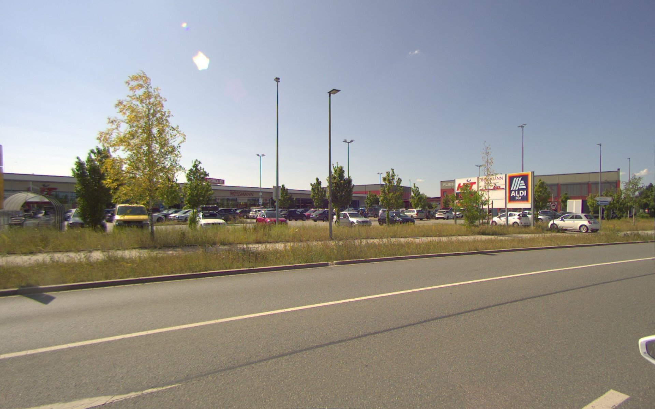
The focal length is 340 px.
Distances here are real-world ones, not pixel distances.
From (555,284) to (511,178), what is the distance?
23831 millimetres

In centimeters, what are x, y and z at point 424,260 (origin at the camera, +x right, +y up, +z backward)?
(292, -158, -1037)

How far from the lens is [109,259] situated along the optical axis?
9118 mm

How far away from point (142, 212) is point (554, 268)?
21.6 meters

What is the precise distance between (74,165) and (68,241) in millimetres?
7449

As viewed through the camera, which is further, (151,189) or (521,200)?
(521,200)

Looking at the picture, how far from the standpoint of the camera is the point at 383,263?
9622 mm

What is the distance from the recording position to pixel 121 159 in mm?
13797

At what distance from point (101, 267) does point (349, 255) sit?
666 centimetres

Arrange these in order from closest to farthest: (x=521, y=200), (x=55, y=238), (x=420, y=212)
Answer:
(x=55, y=238) → (x=521, y=200) → (x=420, y=212)

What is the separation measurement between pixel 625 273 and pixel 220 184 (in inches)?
2747

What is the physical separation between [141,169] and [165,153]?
1.97 metres

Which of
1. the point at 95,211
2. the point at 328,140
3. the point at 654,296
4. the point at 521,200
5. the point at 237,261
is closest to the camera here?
the point at 654,296

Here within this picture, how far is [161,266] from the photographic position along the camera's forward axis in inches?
332

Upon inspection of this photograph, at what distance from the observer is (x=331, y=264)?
31.3 ft

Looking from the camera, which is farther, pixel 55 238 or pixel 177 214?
pixel 177 214

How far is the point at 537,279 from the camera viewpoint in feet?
23.8

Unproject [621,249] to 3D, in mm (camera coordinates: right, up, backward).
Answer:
(11848, -1655, -13650)

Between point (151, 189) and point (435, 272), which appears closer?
point (435, 272)

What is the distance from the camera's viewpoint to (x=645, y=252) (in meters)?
12.5

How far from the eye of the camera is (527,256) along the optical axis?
37.5ft

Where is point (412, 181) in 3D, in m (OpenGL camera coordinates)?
(14.72, 4.37, -59.94)

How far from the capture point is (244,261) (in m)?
8.97
